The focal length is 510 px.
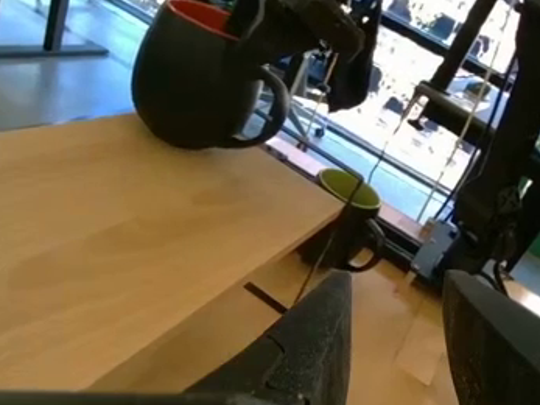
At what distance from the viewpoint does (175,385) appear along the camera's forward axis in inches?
16.86

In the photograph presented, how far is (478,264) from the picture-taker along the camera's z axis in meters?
0.664

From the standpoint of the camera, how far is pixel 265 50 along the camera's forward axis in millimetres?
381

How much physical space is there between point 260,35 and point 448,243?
1.672ft

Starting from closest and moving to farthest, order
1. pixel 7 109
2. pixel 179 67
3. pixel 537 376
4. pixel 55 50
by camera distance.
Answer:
pixel 537 376 → pixel 179 67 → pixel 7 109 → pixel 55 50

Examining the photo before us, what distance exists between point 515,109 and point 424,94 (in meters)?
0.679

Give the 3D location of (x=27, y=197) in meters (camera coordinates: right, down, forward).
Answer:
(-0.144, -0.003, 0.328)

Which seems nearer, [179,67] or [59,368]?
[59,368]

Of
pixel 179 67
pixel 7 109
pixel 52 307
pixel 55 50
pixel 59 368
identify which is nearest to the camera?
pixel 59 368

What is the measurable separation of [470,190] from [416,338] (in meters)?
0.203

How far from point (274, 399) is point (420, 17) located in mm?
3293

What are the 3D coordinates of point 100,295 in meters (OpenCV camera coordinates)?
(-0.088, 0.049, 0.282)

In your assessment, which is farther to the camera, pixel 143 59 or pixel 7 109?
pixel 7 109

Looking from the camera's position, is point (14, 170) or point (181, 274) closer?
point (181, 274)

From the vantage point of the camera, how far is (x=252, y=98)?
1.404 ft

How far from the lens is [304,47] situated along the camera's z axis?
1.225 feet

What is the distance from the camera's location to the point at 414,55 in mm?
3079

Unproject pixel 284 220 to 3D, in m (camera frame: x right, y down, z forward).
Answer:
(0.013, 0.014, 0.411)

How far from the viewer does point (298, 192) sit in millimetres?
460

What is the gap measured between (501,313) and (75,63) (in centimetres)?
310.1

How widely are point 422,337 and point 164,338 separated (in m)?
0.407

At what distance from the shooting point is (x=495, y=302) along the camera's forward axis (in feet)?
0.271

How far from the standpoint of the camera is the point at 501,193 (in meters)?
0.603
